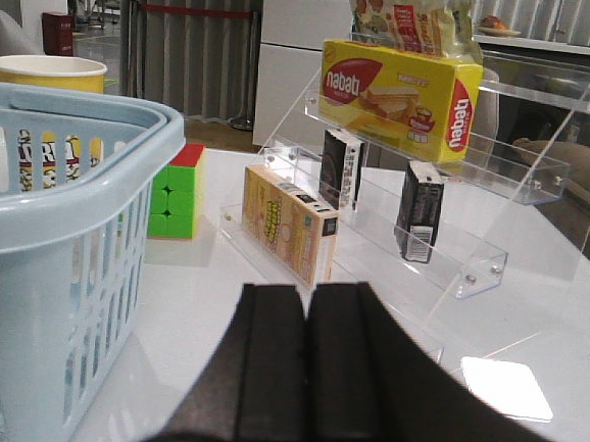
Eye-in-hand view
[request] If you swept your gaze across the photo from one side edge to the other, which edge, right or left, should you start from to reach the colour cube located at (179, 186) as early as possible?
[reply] Left
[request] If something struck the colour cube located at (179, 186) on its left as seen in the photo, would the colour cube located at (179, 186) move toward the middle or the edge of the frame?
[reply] The middle
